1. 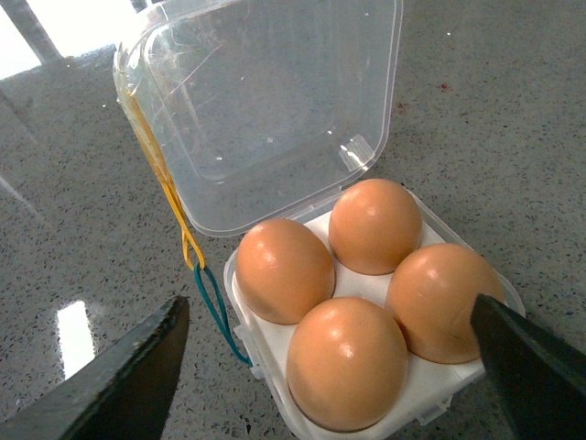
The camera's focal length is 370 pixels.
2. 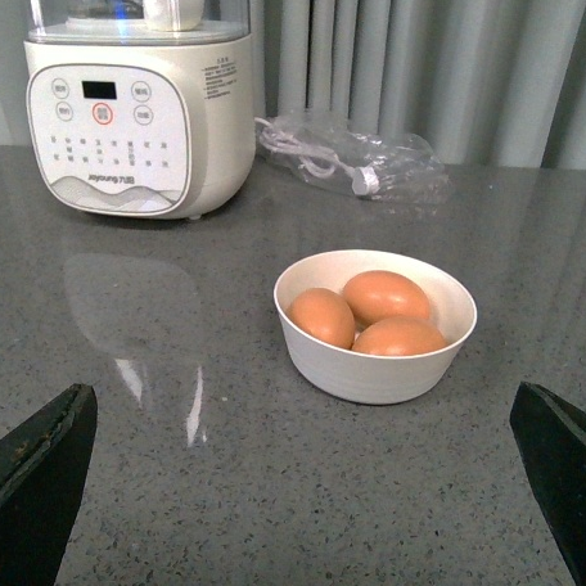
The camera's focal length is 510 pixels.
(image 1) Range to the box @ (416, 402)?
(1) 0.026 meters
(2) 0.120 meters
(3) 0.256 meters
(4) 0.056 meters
2

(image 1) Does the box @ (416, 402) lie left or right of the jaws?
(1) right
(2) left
1

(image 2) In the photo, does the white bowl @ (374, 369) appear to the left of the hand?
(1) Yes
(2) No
2

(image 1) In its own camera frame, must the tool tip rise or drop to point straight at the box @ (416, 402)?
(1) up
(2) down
2

